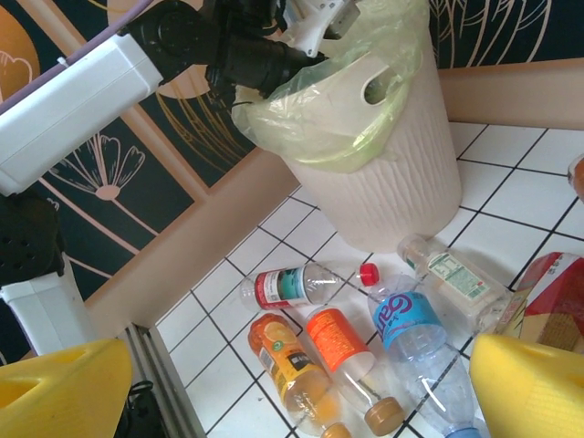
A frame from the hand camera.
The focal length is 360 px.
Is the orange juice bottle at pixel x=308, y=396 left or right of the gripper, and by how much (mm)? right: 17
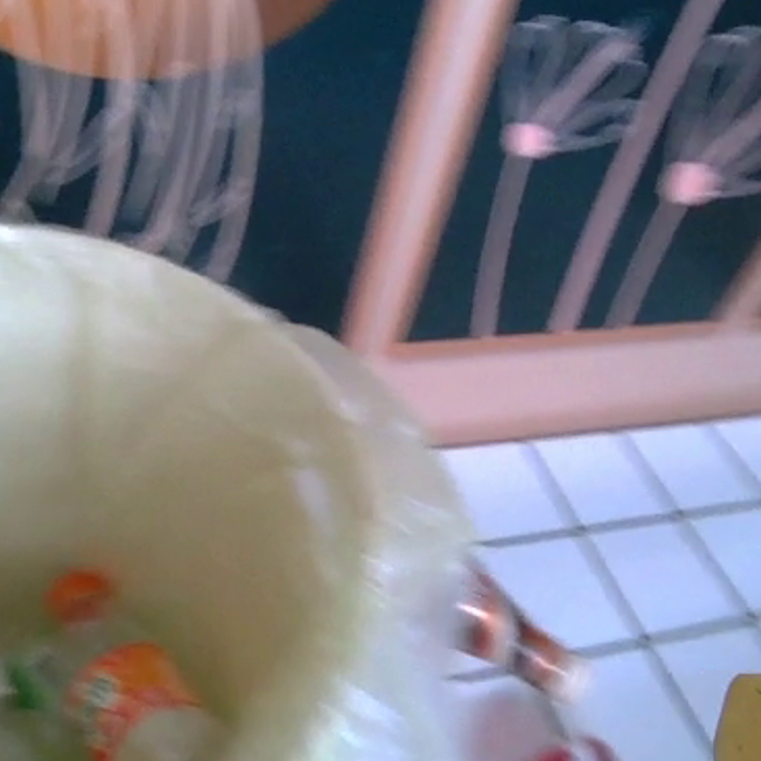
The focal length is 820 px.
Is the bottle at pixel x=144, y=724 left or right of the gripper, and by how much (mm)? left: 75
